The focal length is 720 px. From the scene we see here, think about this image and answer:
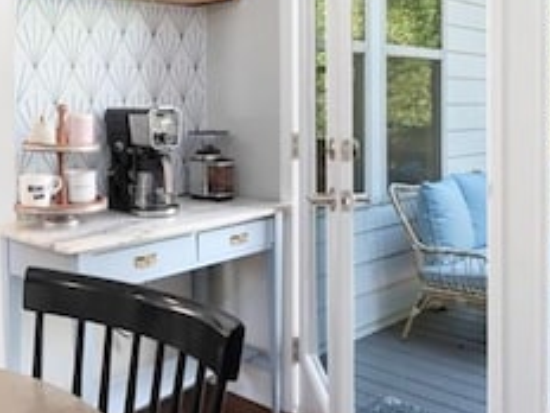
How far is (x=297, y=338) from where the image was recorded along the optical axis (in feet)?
9.22

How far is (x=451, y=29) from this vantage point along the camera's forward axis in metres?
4.11

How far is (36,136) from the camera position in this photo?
230 centimetres

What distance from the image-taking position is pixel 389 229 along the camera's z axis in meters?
3.83

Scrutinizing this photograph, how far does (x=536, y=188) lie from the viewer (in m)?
2.13

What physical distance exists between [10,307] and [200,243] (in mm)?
631

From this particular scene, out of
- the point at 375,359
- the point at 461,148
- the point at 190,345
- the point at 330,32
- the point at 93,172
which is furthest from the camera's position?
the point at 461,148

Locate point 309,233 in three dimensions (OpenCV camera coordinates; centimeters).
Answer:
(12, 9, 261)

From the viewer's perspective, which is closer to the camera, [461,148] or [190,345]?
[190,345]

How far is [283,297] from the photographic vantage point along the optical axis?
2.79m

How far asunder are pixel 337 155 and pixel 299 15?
73cm

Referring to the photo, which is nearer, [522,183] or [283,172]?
[522,183]

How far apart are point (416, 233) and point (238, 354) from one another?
2645 millimetres

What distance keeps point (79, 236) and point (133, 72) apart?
0.80m

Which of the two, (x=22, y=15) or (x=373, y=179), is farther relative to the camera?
(x=373, y=179)

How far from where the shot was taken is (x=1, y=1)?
2326 mm

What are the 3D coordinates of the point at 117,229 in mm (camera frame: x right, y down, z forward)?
(-502, 65, 2262)

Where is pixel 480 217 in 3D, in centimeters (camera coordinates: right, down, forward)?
(104, 3, 382)

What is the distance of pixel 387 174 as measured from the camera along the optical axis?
12.3 ft

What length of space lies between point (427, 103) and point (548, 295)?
2037mm

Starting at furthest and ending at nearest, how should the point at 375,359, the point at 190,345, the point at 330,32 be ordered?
the point at 375,359 → the point at 330,32 → the point at 190,345

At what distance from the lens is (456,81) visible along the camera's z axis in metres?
4.23

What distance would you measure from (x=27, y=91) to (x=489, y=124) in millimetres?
1509
